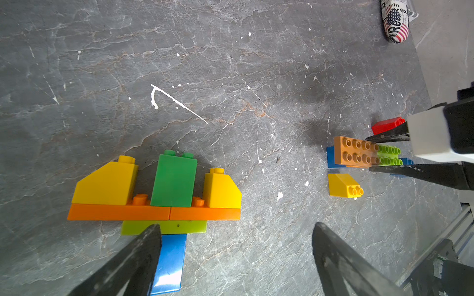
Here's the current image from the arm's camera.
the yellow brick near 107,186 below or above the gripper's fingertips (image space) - above
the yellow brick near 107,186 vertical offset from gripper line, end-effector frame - up 0.8 cm
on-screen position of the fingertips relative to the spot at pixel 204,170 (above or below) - below
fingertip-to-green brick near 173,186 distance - 6.7 cm
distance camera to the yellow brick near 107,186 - 11.7 cm
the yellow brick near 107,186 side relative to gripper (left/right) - left
